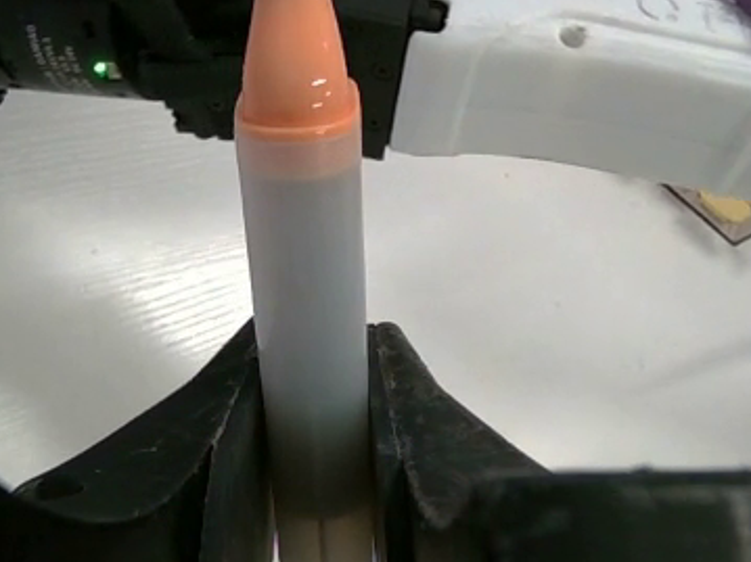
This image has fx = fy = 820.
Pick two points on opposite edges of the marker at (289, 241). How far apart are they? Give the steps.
True size ≈ 1.4 cm
Edge pixels: (248, 243), (363, 239)
Size in the image = √((363 − 248)² + (243 − 239)²) = 115 px
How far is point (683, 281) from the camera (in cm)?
56.1
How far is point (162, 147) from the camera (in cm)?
43.9
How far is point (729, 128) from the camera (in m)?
0.249
